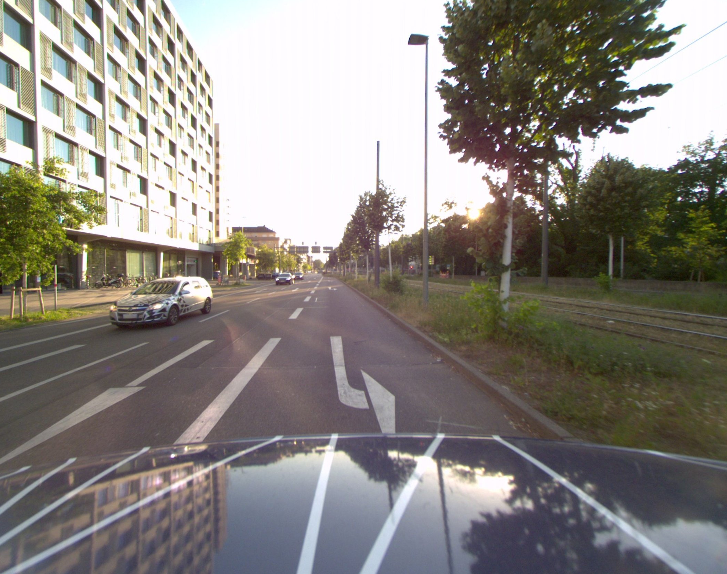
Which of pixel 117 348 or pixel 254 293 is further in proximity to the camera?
pixel 254 293

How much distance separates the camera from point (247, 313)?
12.6 metres

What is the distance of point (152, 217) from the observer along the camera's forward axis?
2986cm

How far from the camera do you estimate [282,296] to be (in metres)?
20.3

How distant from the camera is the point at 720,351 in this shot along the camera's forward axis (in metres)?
6.49

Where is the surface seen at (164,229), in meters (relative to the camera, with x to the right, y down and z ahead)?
(-21.12, -6.04, 31.02)

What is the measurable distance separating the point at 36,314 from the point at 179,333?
8162mm

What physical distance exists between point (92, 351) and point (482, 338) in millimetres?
8373

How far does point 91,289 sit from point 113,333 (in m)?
19.5

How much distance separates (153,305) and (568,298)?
1794cm

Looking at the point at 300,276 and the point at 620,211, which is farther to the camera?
the point at 300,276

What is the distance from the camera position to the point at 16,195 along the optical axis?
875 cm

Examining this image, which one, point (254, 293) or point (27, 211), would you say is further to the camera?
point (254, 293)

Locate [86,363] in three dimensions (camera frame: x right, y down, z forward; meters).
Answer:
(-5.51, 1.52, 5.75)

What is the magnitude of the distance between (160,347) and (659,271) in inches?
1412

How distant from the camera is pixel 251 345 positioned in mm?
7033

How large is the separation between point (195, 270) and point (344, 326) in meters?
44.0

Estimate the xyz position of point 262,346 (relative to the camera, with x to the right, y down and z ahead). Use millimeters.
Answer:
(-2349, 1351, 7048)

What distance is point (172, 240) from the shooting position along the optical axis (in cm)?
3267

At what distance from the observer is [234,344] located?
23.5 ft

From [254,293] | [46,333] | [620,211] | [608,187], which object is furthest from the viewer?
[254,293]

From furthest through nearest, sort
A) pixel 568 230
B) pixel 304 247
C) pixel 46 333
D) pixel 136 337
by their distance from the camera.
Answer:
pixel 304 247
pixel 568 230
pixel 46 333
pixel 136 337

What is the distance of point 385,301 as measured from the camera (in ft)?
42.1
